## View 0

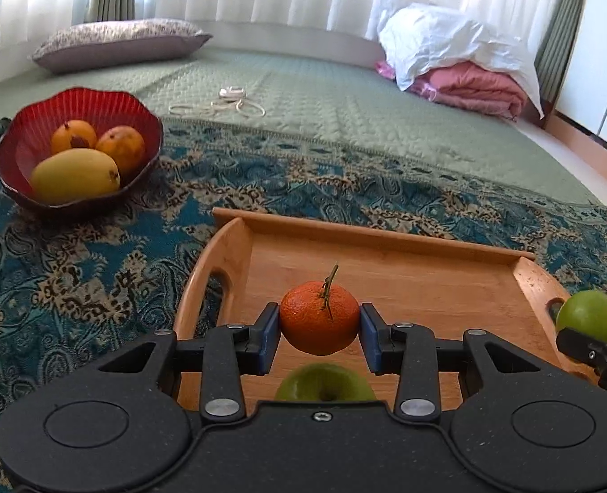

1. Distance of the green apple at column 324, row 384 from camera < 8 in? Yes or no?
Yes
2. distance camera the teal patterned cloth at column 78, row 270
9.8 in
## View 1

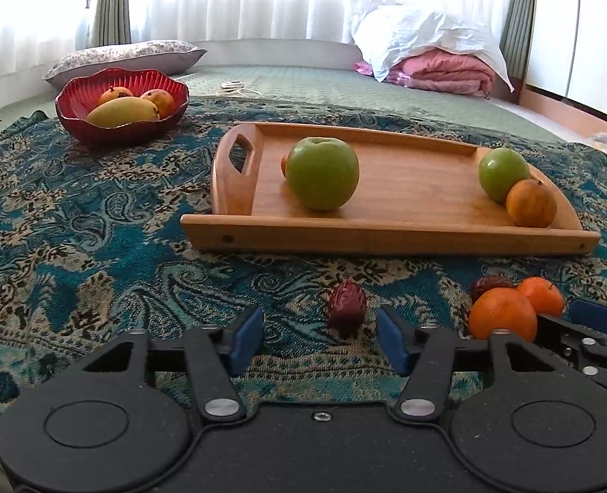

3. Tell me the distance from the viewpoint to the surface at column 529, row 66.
51.6 in
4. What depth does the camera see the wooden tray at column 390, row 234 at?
8.6 in
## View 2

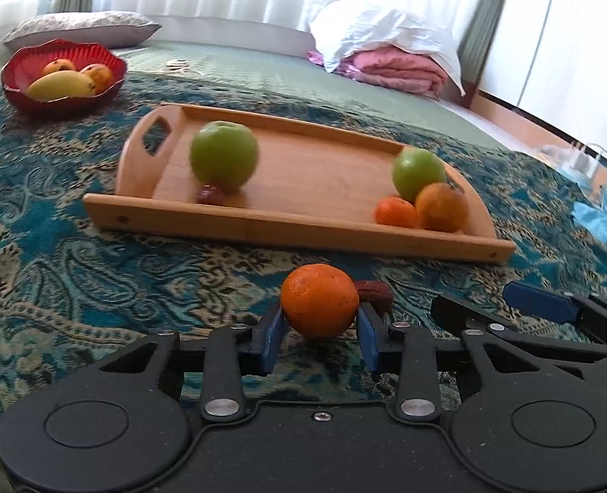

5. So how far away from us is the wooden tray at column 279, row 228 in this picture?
9.0 in
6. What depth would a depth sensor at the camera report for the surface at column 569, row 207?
21.2 in
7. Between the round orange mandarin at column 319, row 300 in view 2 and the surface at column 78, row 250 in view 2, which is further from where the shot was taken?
The surface at column 78, row 250 in view 2
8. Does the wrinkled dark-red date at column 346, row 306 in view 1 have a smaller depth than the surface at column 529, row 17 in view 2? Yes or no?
Yes
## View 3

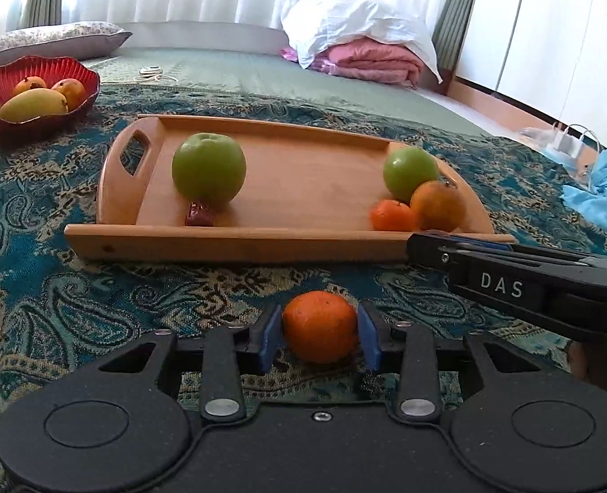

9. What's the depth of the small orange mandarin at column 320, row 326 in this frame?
5.3 in
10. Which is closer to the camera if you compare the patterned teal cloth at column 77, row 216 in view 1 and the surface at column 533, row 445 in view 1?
The surface at column 533, row 445 in view 1
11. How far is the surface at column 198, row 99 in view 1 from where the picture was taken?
24.3 in
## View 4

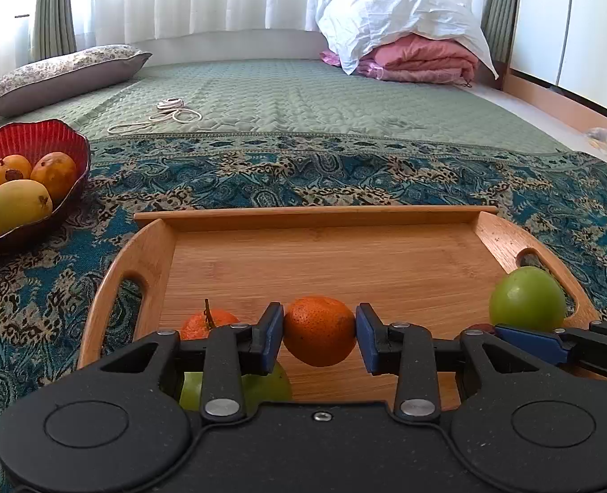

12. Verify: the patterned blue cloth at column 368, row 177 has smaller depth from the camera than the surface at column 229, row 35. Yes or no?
Yes
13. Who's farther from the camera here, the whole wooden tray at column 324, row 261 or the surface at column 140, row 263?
The whole wooden tray at column 324, row 261
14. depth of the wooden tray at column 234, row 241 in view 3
8.1 in
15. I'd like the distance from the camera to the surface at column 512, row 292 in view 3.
4.3 in
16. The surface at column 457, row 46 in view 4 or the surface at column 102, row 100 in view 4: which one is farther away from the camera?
The surface at column 457, row 46 in view 4
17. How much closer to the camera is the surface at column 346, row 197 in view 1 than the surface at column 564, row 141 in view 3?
19.7 in
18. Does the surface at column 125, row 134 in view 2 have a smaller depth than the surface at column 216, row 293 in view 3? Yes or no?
No
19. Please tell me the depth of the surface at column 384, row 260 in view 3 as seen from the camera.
9.9 in
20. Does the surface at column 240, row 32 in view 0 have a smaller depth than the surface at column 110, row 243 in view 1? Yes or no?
No
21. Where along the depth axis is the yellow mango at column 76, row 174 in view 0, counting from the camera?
11.0 in
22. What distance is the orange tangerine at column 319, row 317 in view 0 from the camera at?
5.3 in
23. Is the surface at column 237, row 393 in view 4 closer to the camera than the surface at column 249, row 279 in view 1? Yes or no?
Yes
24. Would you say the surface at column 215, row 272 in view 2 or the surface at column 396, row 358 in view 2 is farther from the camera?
The surface at column 215, row 272 in view 2
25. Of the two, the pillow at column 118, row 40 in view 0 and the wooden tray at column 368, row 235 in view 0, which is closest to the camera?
The wooden tray
